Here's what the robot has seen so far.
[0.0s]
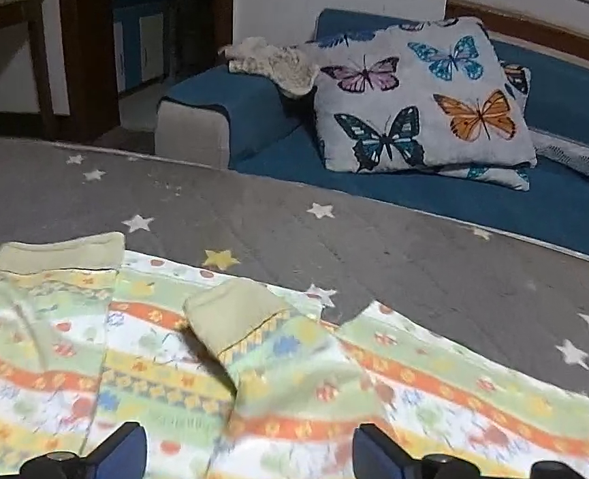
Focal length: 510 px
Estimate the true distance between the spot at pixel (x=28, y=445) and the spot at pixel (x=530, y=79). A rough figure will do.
Around 5 feet, point to point.
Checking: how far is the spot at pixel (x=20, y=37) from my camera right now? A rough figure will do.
Roughly 7 feet.
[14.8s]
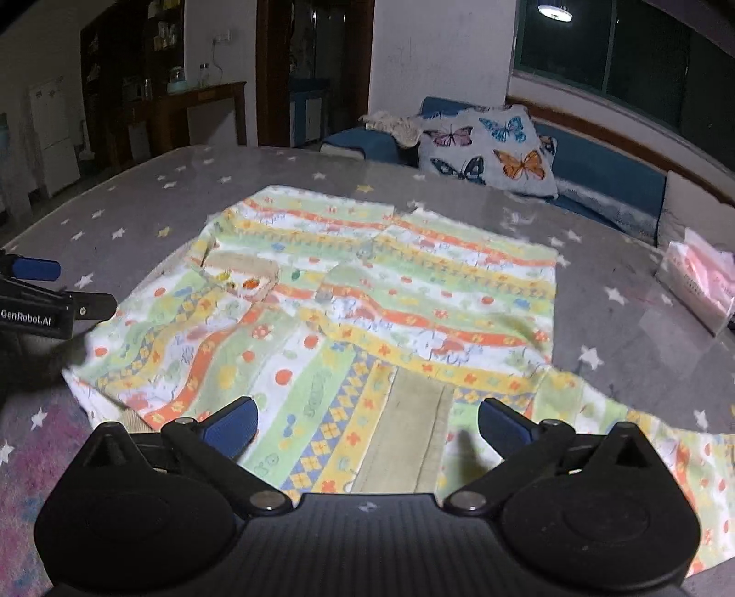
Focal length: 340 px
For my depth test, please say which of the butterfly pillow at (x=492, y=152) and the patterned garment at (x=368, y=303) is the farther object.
The butterfly pillow is farther.
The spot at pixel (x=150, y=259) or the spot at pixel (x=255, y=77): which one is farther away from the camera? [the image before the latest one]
It would be the spot at pixel (x=255, y=77).
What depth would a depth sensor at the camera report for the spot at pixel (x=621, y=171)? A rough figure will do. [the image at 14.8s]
4 feet from the camera.
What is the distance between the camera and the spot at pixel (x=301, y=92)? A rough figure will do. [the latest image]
Looks like 9 feet.
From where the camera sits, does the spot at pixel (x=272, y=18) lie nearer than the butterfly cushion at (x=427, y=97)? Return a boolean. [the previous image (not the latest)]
false
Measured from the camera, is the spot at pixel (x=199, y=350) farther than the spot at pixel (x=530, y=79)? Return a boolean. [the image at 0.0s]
false
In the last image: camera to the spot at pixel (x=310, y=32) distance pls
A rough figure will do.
9 feet or so.
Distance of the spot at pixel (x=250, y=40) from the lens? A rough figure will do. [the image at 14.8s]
It's about 6 feet away.
